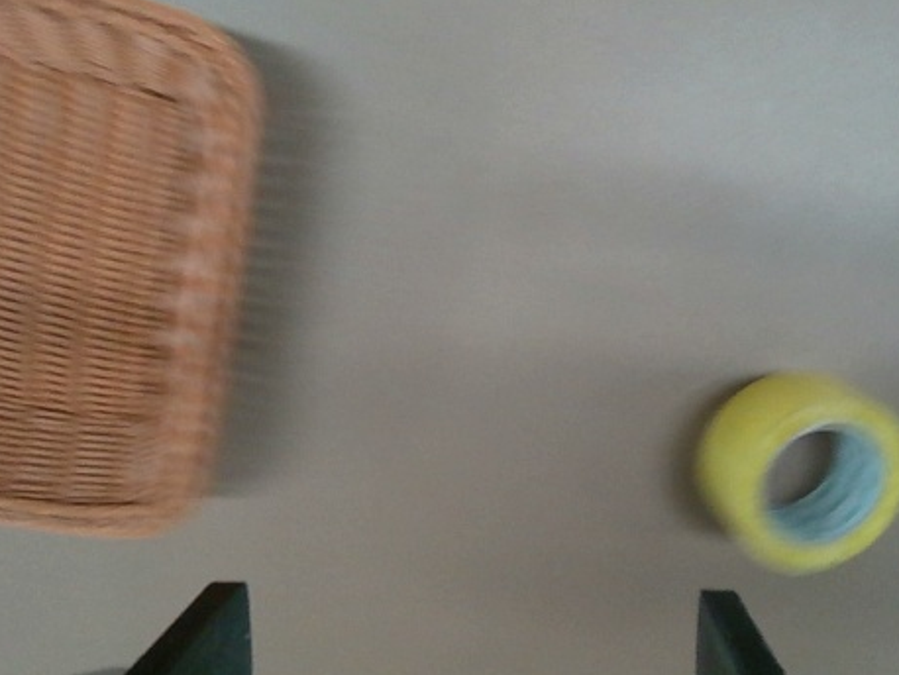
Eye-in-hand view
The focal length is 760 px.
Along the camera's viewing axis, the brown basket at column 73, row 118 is 36 cm out.
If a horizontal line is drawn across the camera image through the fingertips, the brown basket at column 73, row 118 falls above it.
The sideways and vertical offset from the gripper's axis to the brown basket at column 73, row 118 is 21 cm left and 15 cm up.
